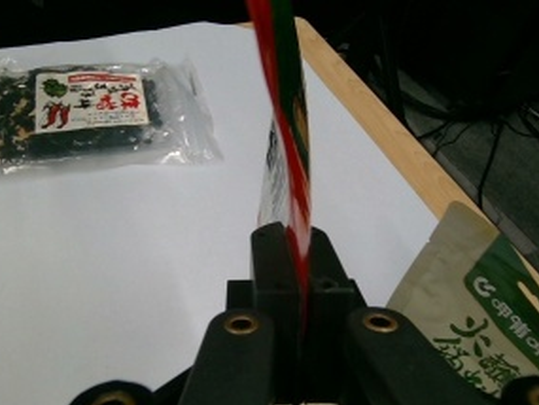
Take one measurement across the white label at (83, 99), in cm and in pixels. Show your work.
Real size ~ 11.7 cm
Opposite edges: (36, 104), (141, 94)
Size in pixels = sqrt((141 - 36)**2 + (104 - 94)**2) = 105 px
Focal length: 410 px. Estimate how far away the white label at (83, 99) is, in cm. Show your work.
Depth = focal length * real size / size in pixels = 410 * 11.7 / 105 = 45.7 cm
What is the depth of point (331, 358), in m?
0.081
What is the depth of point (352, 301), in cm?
8.0
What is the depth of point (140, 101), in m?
0.486
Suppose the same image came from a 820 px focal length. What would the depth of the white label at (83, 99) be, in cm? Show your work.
Depth = focal length * real size / size in pixels = 820 * 11.7 / 105 = 91.4 cm
